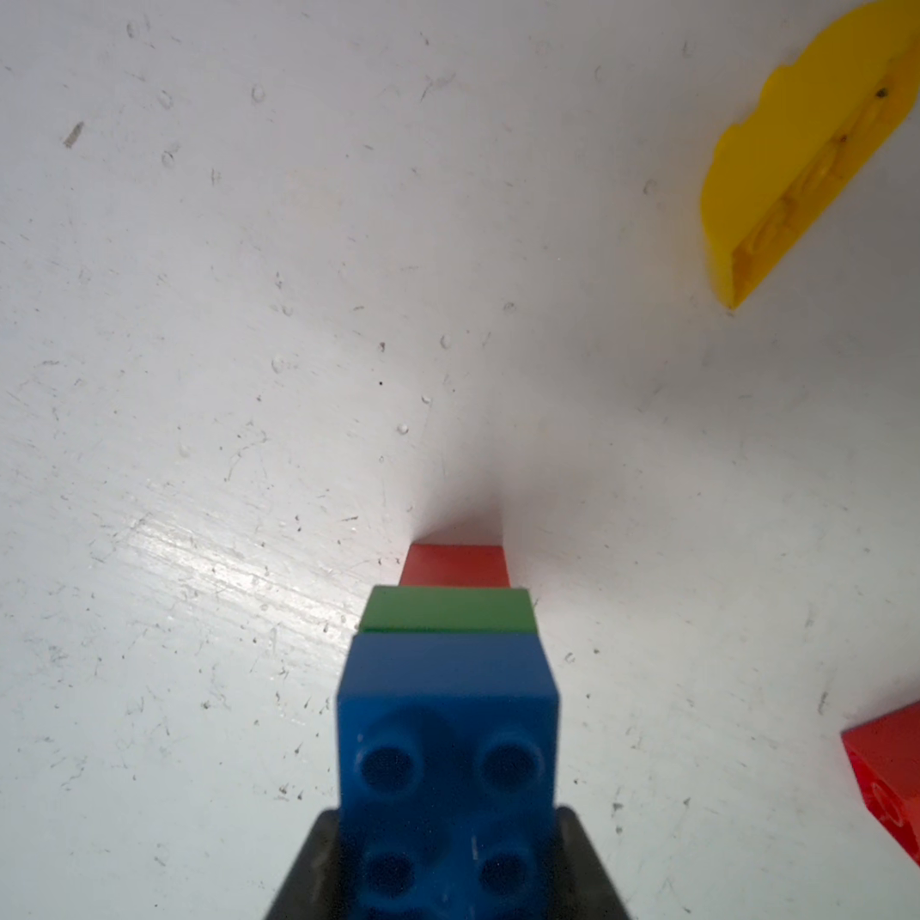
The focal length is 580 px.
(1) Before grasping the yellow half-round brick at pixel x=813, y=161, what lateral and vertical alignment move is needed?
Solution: 86 millimetres to the right, then 95 millimetres up
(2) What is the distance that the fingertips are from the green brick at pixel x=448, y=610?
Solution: roughly 35 millimetres
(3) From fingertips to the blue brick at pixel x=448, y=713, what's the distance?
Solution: roughly 29 millimetres
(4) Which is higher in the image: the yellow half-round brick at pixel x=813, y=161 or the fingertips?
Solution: the yellow half-round brick at pixel x=813, y=161
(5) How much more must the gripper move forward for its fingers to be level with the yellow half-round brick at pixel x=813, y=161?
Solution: roughly 95 millimetres
